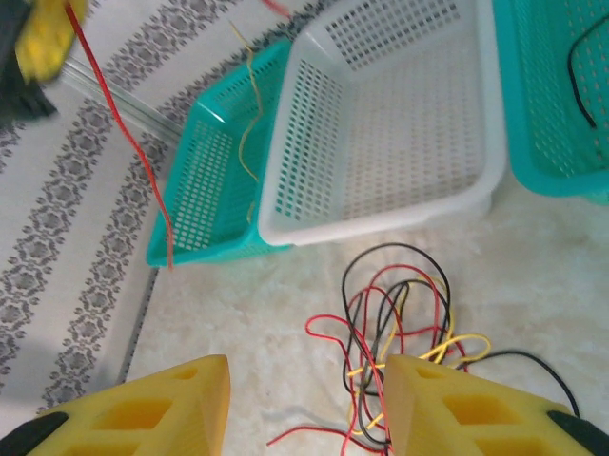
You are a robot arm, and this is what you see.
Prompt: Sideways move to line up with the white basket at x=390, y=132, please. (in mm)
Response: Best guess: 113 millimeters right.

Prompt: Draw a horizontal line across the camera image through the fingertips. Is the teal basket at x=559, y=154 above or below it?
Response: In the camera image, the teal basket at x=559, y=154 is above the fingertips.

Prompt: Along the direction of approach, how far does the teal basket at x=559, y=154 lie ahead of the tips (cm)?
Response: Approximately 23.3 centimeters.

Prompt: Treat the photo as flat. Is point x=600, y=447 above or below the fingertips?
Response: Point x=600, y=447 appears below the fingertips in the photo.

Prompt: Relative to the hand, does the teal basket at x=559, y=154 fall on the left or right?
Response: Right!

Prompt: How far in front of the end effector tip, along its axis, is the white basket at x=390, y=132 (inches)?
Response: Still 16.8 inches.

